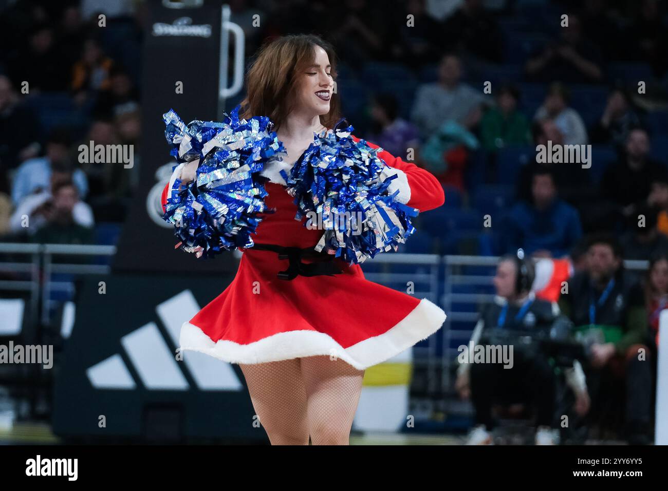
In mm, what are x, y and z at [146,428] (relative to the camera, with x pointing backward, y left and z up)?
(-5359, 906, -883)

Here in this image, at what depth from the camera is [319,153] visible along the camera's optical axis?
294 centimetres

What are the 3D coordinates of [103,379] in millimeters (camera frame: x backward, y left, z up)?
(-5387, 1117, -649)

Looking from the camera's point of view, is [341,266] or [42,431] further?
[42,431]

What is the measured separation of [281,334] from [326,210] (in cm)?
35

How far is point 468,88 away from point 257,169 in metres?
5.93

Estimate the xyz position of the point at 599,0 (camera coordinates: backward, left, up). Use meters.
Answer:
(-9.77, -2.34, 2.15)

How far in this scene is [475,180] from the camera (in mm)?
8055

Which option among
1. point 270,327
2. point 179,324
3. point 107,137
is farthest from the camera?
point 107,137

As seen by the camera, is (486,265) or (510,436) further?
(486,265)

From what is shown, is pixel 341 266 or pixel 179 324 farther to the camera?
pixel 179 324

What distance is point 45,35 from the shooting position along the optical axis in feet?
31.8

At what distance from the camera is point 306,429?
3156 mm

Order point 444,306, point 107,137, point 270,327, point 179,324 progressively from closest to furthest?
point 270,327 → point 179,324 → point 444,306 → point 107,137

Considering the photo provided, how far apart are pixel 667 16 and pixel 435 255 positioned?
3885 mm

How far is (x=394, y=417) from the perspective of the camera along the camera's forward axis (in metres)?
6.04

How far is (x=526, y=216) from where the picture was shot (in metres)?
6.97

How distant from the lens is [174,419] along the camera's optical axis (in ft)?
17.6

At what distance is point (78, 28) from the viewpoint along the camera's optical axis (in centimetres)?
973

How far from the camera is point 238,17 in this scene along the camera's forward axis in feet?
30.7

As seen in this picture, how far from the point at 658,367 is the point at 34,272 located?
3836mm

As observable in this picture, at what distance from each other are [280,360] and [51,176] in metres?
5.14

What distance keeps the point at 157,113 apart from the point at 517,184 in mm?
2838
